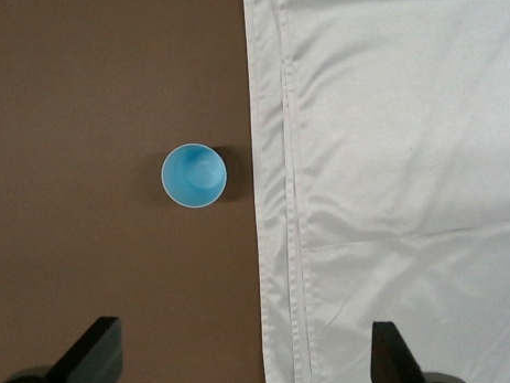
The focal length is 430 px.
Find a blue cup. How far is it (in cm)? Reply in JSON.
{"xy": [194, 171], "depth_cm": 58.7}
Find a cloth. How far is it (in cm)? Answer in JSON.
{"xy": [438, 99], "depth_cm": 57.6}
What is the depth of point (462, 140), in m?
0.581
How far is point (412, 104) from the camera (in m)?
0.576
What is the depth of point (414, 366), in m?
0.119
